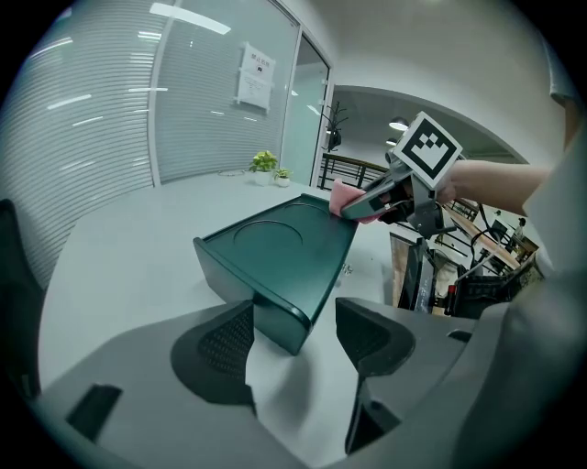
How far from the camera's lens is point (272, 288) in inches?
4.03

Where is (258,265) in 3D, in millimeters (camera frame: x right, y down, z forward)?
(-32, 29, 123)

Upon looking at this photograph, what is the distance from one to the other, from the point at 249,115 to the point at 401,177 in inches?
43.96

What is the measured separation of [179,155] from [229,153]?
1.121 ft

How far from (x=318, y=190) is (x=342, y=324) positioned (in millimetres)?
664

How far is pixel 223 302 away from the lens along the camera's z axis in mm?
147

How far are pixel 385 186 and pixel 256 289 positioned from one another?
0.632 feet

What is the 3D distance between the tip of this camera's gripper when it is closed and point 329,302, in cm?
7.4

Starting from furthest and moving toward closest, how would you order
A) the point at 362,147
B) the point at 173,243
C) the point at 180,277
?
the point at 362,147 > the point at 173,243 > the point at 180,277

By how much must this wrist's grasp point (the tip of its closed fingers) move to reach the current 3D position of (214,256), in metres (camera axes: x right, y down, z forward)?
(-0.077, -0.033, 0.001)

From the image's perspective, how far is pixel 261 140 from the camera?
3.280 feet

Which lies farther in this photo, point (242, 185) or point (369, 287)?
point (242, 185)

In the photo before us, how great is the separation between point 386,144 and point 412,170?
384.2cm

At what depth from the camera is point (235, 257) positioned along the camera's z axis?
127mm

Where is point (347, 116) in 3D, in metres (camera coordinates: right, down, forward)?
(1.307, -2.830, 2.638)

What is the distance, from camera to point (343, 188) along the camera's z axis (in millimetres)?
211

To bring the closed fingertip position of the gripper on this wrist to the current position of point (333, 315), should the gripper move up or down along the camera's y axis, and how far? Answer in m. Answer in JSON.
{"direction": "down", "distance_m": 0.045}

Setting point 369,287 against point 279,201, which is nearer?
point 369,287

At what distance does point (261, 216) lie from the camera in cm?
20.2

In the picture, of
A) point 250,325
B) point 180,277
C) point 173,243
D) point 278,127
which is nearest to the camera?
point 250,325

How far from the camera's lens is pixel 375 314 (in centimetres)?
5.6

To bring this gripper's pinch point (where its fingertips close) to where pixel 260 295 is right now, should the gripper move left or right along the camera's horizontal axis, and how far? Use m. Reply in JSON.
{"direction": "left", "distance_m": 0.030}

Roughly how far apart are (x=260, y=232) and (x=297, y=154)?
1754mm

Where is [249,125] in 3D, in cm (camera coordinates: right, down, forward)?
(-31.6, -79.7, 84.0)

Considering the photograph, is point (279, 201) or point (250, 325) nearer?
point (250, 325)

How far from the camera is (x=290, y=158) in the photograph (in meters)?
1.521

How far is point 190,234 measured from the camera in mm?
248
